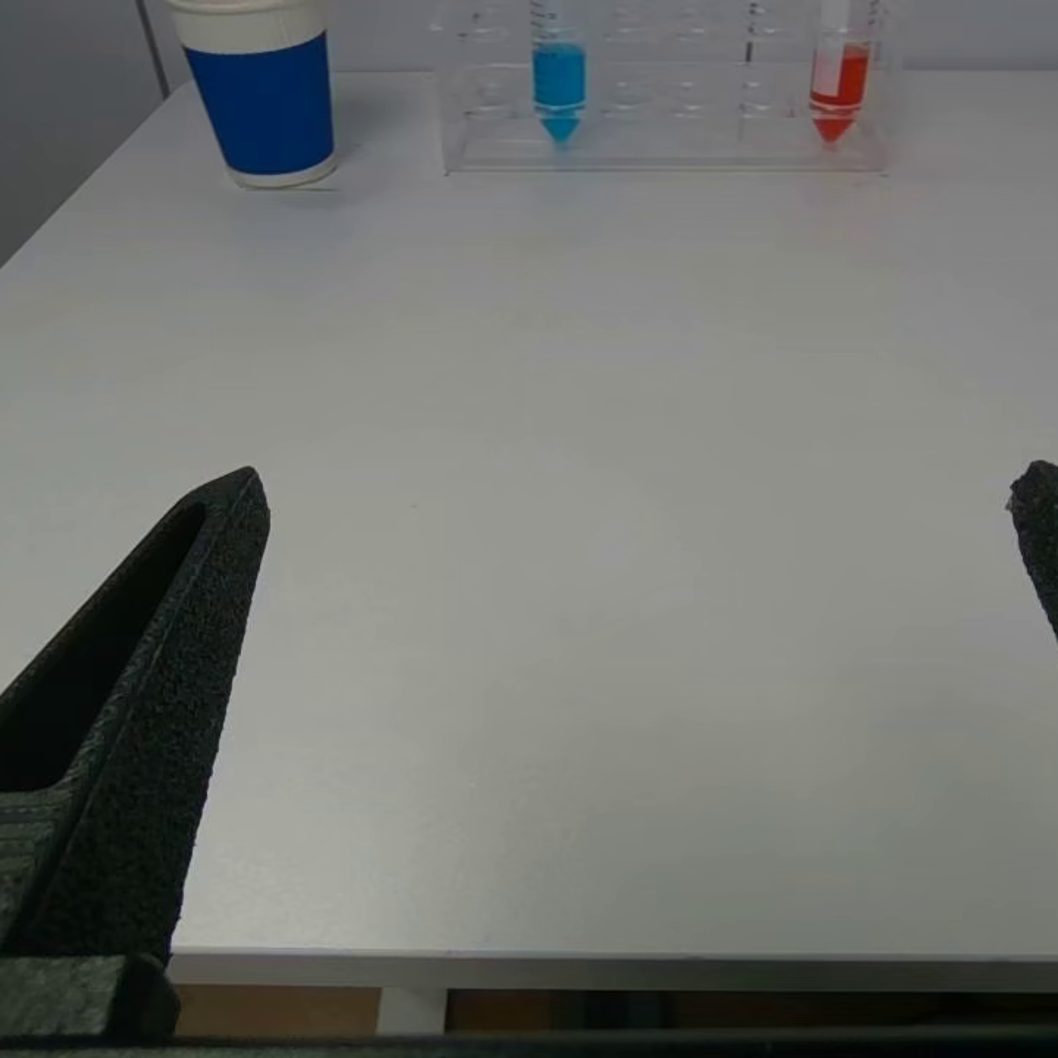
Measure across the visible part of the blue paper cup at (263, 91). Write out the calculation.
True span ~ 6.6 cm
Endpoints: (200, 95), (331, 87)
Span in pixels = sqrt((331 - 200)**2 + (95 - 87)**2) = 131 px
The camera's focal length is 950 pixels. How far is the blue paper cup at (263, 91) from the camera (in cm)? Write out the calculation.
Distance from the camera = focal length * true span / span in pixels = 950 * 6.6 / 131 = 47.9 cm
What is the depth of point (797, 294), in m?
0.42
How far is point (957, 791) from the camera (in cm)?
23.7
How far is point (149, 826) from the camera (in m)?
0.08
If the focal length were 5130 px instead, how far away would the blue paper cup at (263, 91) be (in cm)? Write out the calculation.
Distance from the camera = focal length * true span / span in pixels = 5130 * 6.6 / 131 = 258.5 cm
